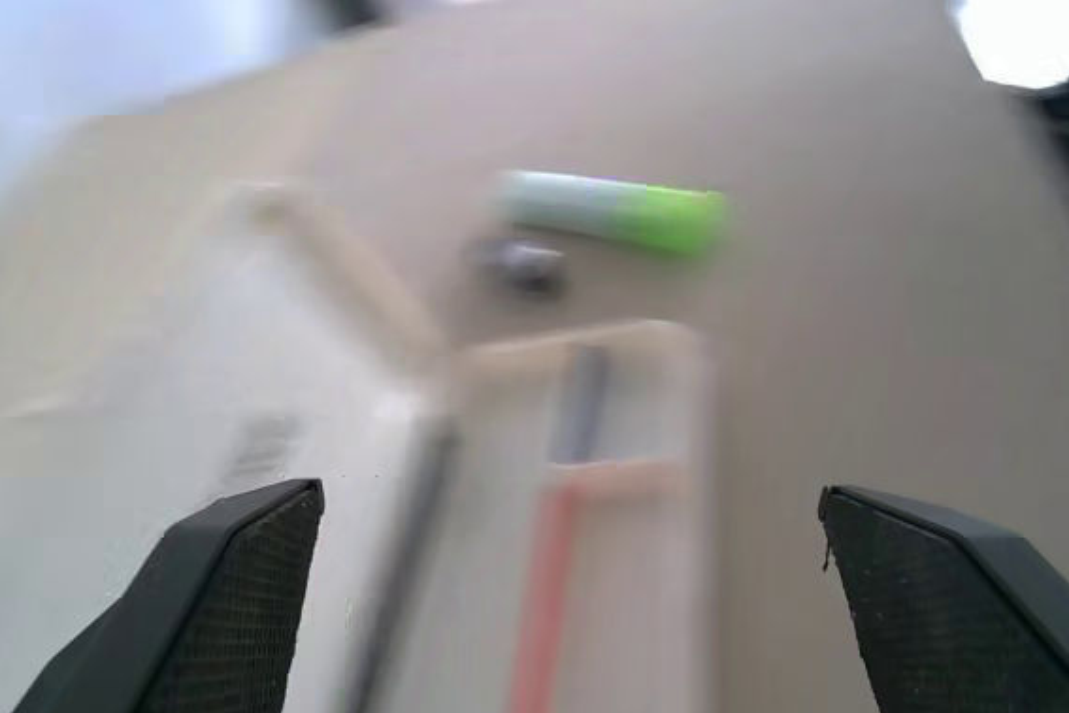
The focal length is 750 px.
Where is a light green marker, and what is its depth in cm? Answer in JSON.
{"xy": [662, 219], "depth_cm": 31.0}
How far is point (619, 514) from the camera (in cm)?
22.4
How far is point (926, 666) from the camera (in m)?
0.078
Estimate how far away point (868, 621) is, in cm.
9.2
